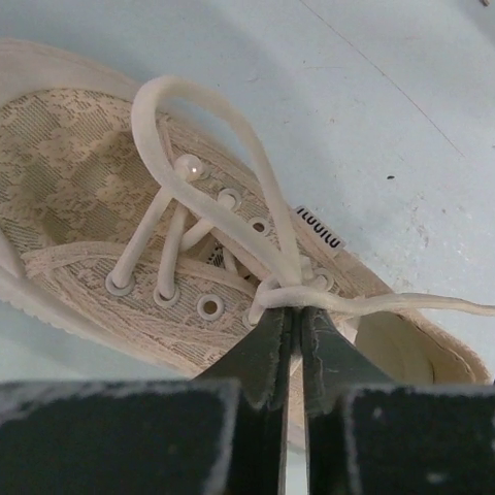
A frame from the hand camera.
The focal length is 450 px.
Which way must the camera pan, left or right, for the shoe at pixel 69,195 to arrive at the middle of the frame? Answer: left
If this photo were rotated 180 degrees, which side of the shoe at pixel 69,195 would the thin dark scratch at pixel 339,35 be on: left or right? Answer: left
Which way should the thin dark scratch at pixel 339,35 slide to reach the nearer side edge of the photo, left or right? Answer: right
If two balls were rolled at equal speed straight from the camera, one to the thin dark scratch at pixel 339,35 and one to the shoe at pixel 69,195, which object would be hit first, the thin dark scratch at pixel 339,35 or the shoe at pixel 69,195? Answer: the shoe
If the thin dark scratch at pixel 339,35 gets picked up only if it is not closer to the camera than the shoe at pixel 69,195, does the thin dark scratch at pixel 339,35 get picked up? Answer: yes
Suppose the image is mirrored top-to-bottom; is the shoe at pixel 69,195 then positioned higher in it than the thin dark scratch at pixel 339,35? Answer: yes
